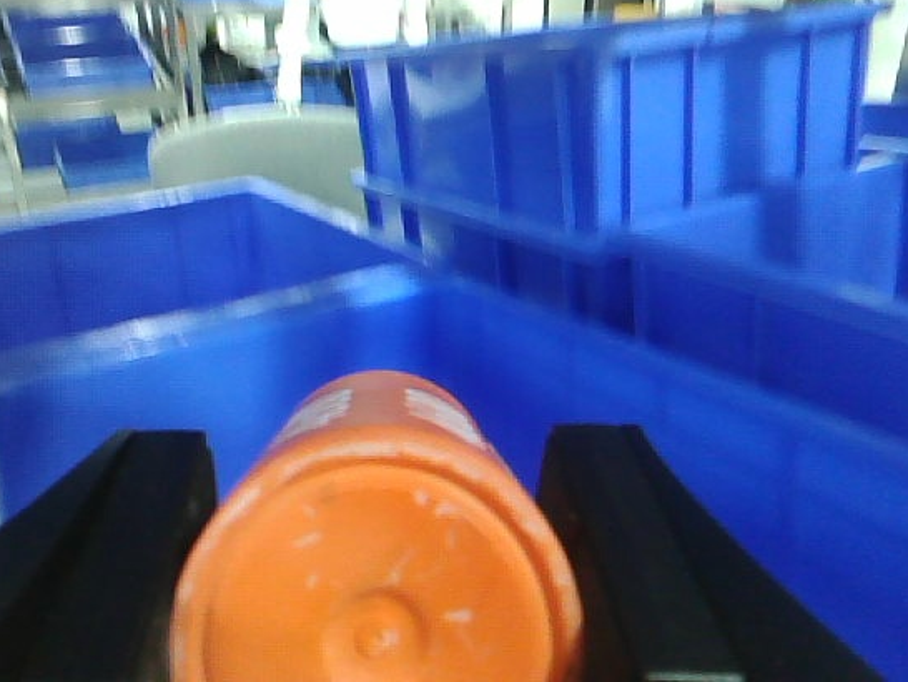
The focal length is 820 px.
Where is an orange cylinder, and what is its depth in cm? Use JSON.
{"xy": [379, 553], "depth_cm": 9.1}
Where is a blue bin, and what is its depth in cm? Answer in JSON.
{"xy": [77, 270], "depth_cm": 88.9}
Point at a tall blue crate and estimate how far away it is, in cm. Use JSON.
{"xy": [784, 286], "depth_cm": 48.1}
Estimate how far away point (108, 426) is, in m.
0.48
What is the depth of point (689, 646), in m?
0.07
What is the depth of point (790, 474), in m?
0.35
